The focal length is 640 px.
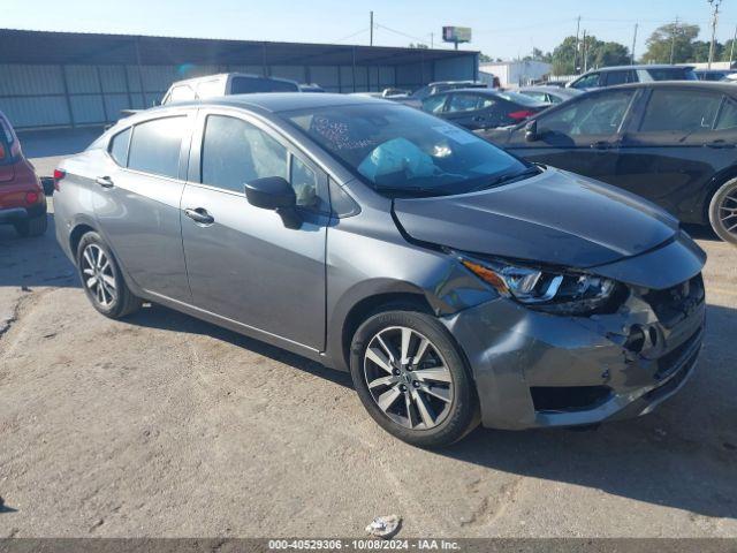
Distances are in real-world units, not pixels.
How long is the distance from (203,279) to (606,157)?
4.54 m

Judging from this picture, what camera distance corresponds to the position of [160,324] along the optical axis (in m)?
4.96

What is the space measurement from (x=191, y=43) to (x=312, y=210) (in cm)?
2698

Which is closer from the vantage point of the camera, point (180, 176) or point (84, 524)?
point (84, 524)

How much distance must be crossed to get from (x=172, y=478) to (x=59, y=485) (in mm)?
529

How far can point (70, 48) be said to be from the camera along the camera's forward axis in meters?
26.3

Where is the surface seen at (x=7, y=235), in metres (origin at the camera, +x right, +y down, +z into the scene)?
(-4.80, -0.54, 8.47)

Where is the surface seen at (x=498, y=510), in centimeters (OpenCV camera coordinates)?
(54, 98, 267)

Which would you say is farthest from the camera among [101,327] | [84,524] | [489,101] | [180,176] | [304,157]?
[489,101]

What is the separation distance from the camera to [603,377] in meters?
2.68

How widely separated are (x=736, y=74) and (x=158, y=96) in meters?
25.9

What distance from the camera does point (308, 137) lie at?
11.7 feet

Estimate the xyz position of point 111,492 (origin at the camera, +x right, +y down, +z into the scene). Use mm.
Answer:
(-1185, 994, 2932)

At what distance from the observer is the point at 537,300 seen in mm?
2746

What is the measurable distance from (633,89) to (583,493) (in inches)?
203

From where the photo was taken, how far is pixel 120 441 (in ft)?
11.0

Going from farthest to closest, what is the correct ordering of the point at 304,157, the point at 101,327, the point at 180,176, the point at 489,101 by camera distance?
1. the point at 489,101
2. the point at 101,327
3. the point at 180,176
4. the point at 304,157

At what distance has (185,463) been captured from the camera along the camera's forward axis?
3.12 metres

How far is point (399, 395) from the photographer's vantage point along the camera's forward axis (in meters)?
3.14

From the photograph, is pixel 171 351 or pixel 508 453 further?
pixel 171 351

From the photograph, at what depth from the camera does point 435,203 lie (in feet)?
10.7

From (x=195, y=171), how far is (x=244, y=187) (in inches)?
26.7

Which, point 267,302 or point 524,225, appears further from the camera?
point 267,302
